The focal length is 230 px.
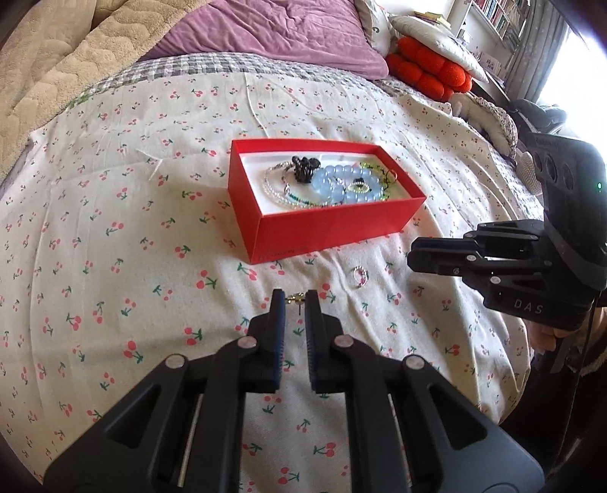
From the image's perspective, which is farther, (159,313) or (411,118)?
(411,118)

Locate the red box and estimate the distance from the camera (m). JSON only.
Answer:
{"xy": [326, 231], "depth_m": 0.183}

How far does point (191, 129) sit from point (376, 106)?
1.270 feet

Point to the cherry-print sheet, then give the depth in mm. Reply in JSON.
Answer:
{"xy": [114, 247], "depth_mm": 150}

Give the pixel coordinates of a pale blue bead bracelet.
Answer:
(343, 186)

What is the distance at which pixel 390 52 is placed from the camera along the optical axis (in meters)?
0.705

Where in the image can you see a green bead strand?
[373,169]

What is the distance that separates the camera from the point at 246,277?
0.168 meters

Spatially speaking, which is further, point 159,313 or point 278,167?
point 278,167

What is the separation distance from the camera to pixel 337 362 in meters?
0.071

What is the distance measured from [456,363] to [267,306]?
0.633 ft

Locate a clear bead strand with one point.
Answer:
(271, 188)

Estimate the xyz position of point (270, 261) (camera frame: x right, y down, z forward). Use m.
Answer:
(-0.019, 0.019, 0.191)

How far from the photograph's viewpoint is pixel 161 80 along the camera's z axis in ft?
0.847

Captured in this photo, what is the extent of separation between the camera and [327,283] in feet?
0.617

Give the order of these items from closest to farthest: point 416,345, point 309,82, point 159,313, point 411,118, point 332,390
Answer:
point 332,390
point 159,313
point 416,345
point 309,82
point 411,118

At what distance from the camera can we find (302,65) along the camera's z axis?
45.7cm

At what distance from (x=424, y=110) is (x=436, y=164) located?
188 millimetres

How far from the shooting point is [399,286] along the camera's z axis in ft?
0.683

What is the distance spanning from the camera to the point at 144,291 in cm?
14.0

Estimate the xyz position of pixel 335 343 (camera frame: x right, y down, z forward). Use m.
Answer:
(0.015, 0.037, 0.076)

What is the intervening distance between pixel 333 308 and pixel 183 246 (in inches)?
4.99

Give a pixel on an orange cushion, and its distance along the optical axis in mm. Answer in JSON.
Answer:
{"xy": [428, 76], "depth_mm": 660}
